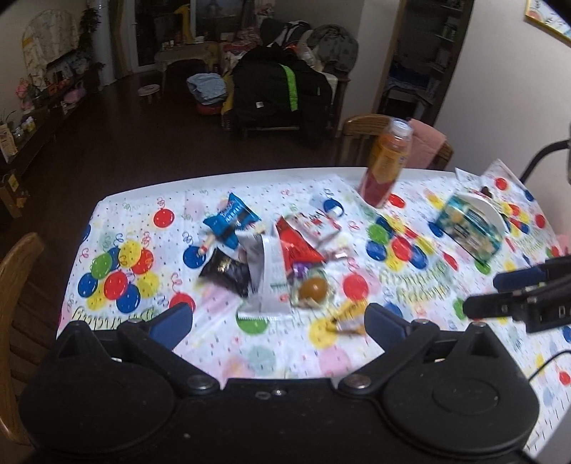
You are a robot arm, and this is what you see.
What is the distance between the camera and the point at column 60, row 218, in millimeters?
1322
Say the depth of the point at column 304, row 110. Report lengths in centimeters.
174.5
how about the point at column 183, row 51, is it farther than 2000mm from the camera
Yes
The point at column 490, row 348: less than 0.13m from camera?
Yes
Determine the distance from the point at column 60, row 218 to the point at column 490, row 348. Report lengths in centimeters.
200.2
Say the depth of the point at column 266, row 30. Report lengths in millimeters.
2878
